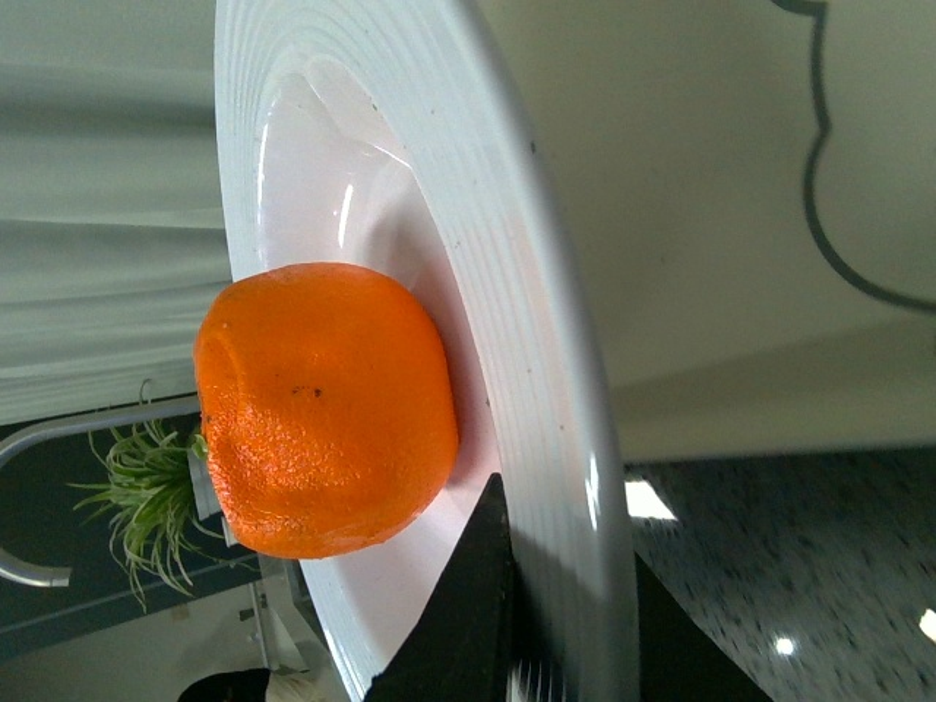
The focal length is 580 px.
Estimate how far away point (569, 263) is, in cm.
6.0
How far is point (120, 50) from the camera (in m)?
0.315
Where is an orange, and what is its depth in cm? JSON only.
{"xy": [329, 430], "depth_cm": 12.5}
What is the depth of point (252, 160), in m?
0.176
